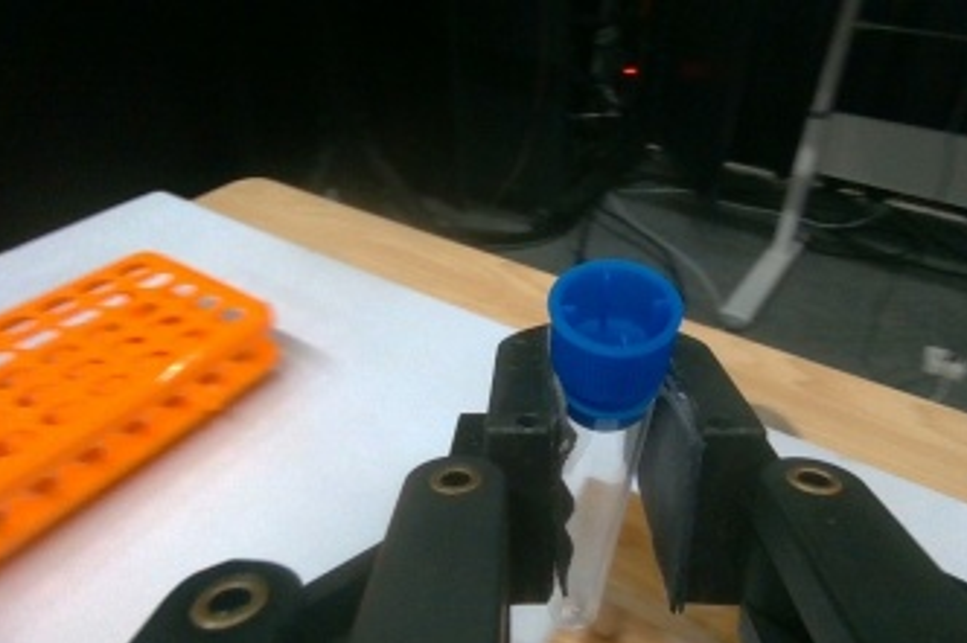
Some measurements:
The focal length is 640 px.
Which way, closer to the camera or farther from it, must the orange rack located at (62, 388) be carried to arrive at the blue cap located at (616, 304)? closer
Keeping the orange rack located at (62, 388) where it is, which way must the blue cap located at (616, 304) be moved to reach it, right or left? left
Does the blue cap located at (616, 304) measure less than 27 millimeters in width? Yes or no? yes
